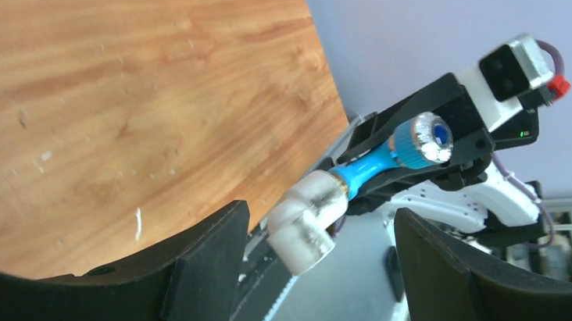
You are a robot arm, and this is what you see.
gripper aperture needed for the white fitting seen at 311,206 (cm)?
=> Just about 6.1cm.
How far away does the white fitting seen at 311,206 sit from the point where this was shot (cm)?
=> Roughly 21.7cm.
